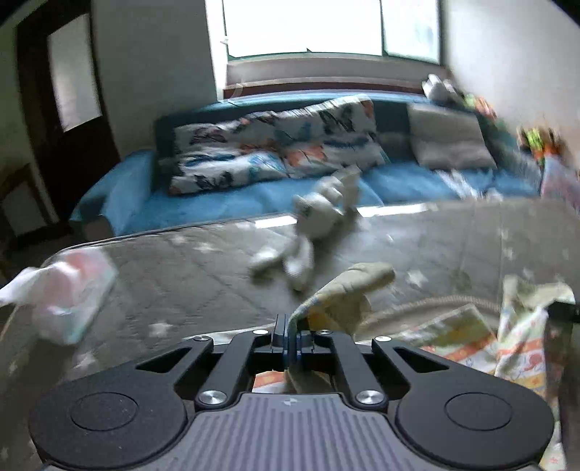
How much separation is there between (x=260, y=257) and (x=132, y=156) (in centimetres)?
143.7

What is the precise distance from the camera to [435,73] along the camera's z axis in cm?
183.4

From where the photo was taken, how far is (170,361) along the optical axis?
8.1 centimetres

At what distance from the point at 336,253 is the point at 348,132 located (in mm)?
1298

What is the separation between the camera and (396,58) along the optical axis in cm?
181.0

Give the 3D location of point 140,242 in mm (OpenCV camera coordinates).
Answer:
(-233, -19, 369)

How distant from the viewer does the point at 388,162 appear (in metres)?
1.411

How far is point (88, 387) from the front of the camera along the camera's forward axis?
0.052 m

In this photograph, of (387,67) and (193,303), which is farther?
(387,67)

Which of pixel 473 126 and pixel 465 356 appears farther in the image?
pixel 473 126

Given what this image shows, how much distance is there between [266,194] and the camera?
1165mm

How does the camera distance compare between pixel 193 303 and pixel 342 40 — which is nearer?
pixel 193 303

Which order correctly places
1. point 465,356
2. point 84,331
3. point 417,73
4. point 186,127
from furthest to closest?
point 417,73, point 186,127, point 84,331, point 465,356

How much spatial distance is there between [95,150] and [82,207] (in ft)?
3.603

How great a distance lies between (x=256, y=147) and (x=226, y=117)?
282 millimetres

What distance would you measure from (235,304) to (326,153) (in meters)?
1.225

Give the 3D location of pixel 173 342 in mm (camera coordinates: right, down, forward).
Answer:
(-114, 84, 232)

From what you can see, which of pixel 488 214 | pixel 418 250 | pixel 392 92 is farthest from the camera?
pixel 392 92

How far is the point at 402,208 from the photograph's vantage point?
392 mm

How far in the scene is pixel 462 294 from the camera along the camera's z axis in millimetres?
252

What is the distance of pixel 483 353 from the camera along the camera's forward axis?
0.189 meters

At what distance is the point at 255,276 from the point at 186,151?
132.7 centimetres

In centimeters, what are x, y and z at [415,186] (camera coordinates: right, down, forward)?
(60.3, -33.6, 118.9)
